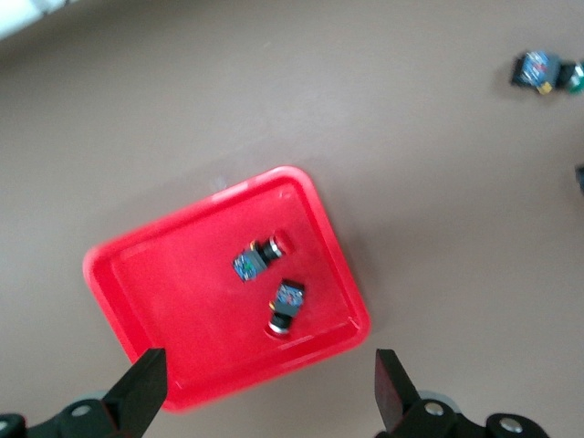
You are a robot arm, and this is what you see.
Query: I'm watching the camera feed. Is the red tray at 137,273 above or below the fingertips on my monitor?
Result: above
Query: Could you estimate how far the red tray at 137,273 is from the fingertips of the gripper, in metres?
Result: 0.397
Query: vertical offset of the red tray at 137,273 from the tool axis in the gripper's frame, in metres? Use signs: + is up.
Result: -0.038
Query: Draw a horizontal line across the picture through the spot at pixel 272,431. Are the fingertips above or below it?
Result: above
